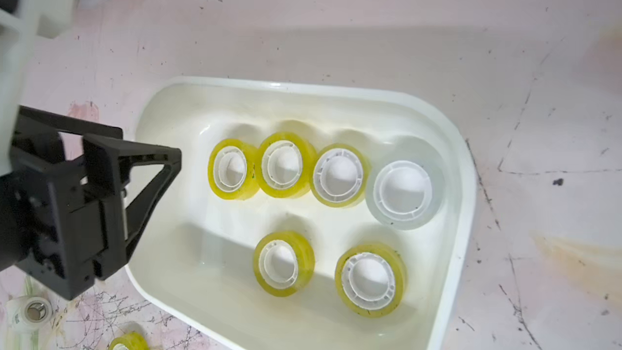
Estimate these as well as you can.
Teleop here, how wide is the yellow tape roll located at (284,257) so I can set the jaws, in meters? About 0.051 metres.
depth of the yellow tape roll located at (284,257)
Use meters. About 0.274 metres.
